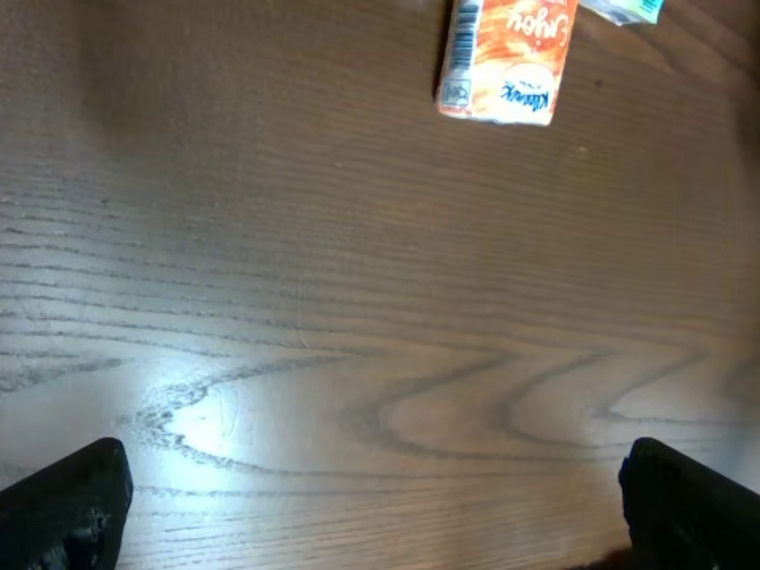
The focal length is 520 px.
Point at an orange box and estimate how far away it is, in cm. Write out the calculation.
Position in the image: (510, 34)
Edge pixels: (449, 45), (562, 68)
Span in the image = √((562 − 449)² + (68 − 45)²) = 115 px
Real span ≈ 5.2 cm
Distance = focal length × real span ÷ span in the image = 520 × 5.2 ÷ 115 = 23.5 cm
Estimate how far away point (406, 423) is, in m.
0.312
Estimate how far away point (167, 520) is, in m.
0.266
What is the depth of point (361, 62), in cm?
23.2
